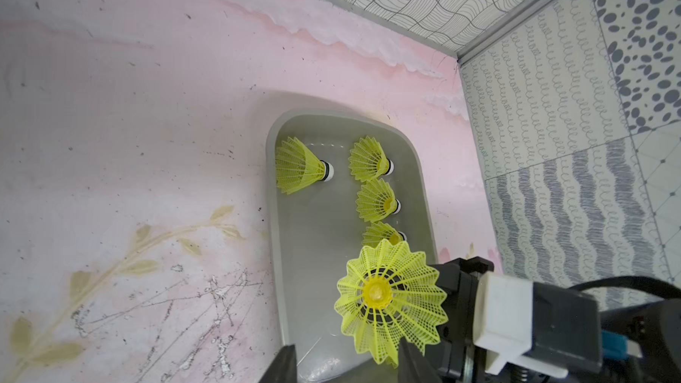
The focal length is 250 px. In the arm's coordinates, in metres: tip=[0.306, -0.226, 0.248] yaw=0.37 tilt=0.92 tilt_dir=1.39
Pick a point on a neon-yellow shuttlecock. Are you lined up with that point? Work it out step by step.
Neon-yellow shuttlecock: pixel (390, 301)
Spot straight below the gripper: (228, 314)
Offset right in the image ≈ 0.049 m
Offset up in the image ≈ 0.018 m
Image right, in the arm's axes = (cos(yaw), sin(yaw)) = (cos(0.37), sin(0.37)) = (0.932, 0.362)
Image up, in the arm's axes = (-sin(yaw), cos(yaw)) = (-0.362, 0.932)
Move = offset right × image right + offset up × image up = 0.049 × (0.932, 0.362) + 0.018 × (-0.362, 0.932) = (0.039, 0.035) m
Goal = tip + move = (0.306, -0.226) + (0.039, 0.035) = (0.345, -0.191) m
Distance to move = √(0.039² + 0.035²) = 0.052 m
Lined up (within 0.02 m)? 0.052 ≥ 0.02, so no
